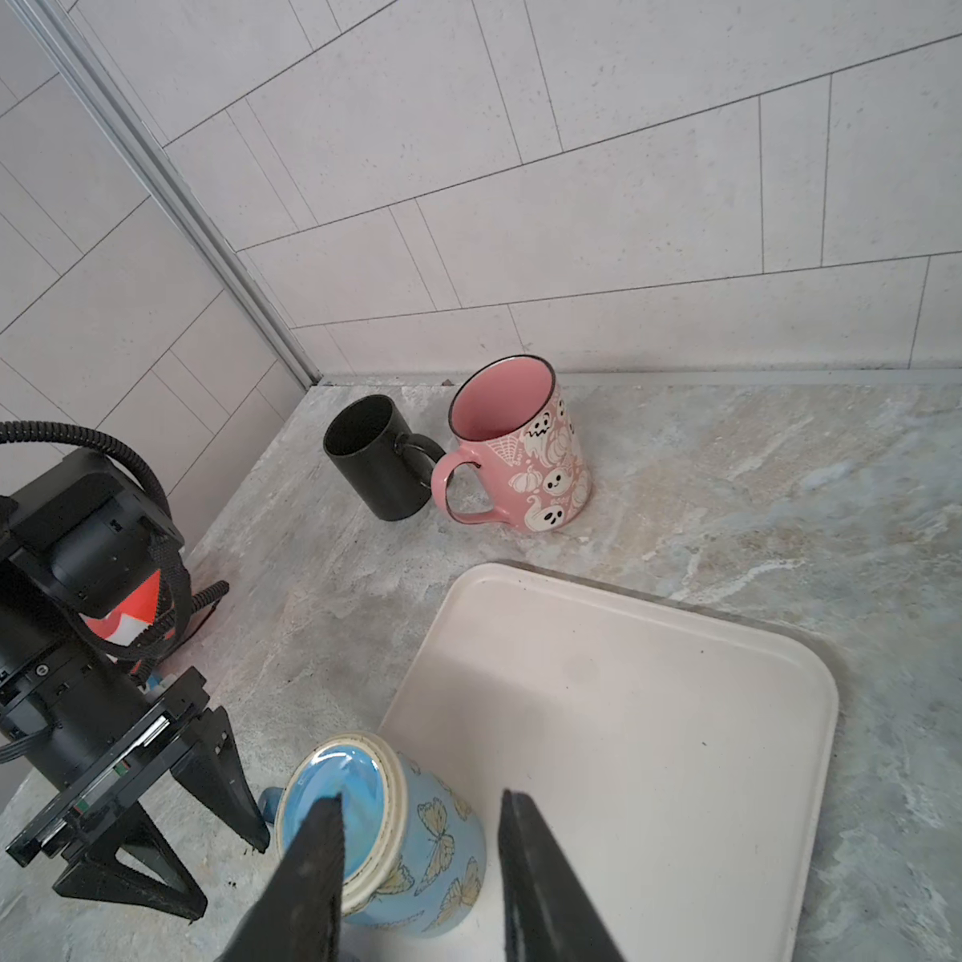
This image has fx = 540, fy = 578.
The width across the pink ghost mug at [535, 462] works out to 11.4 cm.
The true width of the black mug at [386, 458] is 8.0 cm.
The longest measurement of the black mug at [386, 458] is around 12.4 cm.
Out of the blue mug at [412, 826] and the pink ghost mug at [535, 462], closest to the camera is the blue mug.
The direct distance between the pink ghost mug at [535, 462] and the black mug at [386, 458] works out to 16.1 cm.
Measured from the camera, the black mug at [386, 458] is 51.7 cm away.
